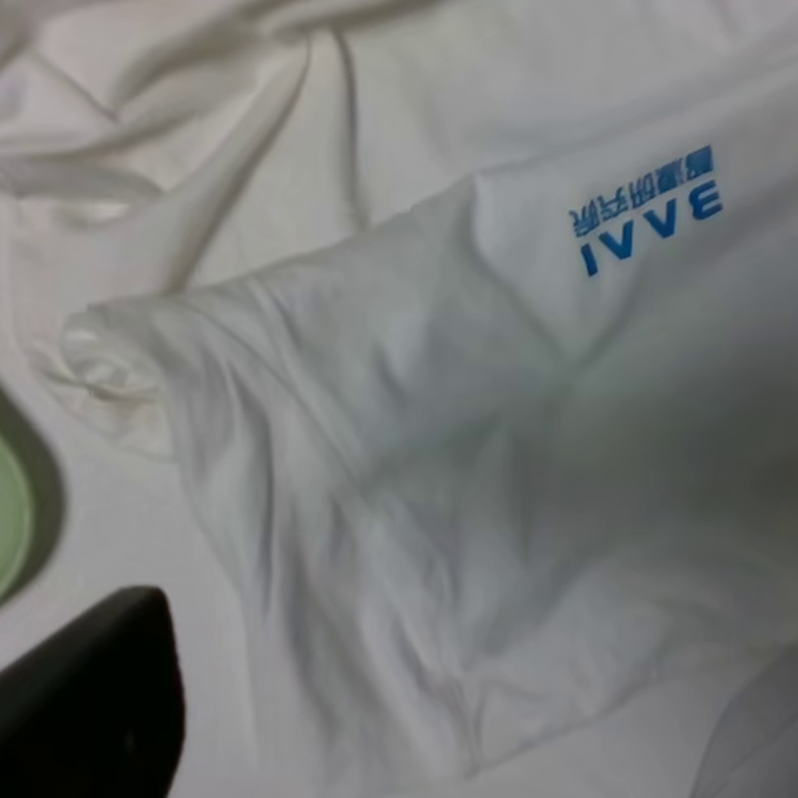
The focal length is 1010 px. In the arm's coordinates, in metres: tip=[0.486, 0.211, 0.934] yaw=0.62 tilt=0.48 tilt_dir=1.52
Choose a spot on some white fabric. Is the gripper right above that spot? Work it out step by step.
White fabric: pixel (504, 486)
Where the gripper would land: (341, 486)
Offset right in the picture: about 0.053 m
Offset up in the picture: about -0.003 m
Picture right, in the arm's axes = (cos(yaw), sin(yaw)) = (cos(0.62), sin(0.62)) = (0.814, 0.581)
Picture up, in the arm's axes = (-sin(yaw), cos(yaw)) = (-0.581, 0.814)
Move = offset right * picture right + offset up * picture up = 0.053 * (0.814, 0.581) + (-0.003) * (-0.581, 0.814) = (0.045, 0.028) m
New position = tip + move = (0.486, 0.211) + (0.045, 0.028) = (0.531, 0.239) m
Length of the move = sqrt(0.045^2 + 0.028^2) = 0.053 m
Lined up (within 0.02 m)? 0.053 >= 0.02, so no
